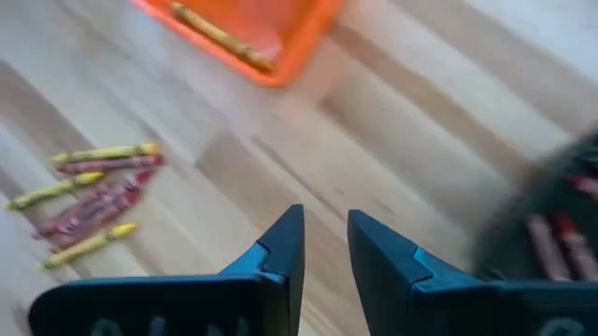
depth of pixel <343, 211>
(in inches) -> 8.2 in.
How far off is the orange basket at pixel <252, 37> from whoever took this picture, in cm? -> 22.0 cm.
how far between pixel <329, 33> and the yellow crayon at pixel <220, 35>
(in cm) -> 7.9 cm.
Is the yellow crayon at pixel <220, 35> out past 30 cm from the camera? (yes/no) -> No.
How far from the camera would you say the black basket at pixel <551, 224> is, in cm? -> 18.4 cm.
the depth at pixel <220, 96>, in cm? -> 22.4 cm.
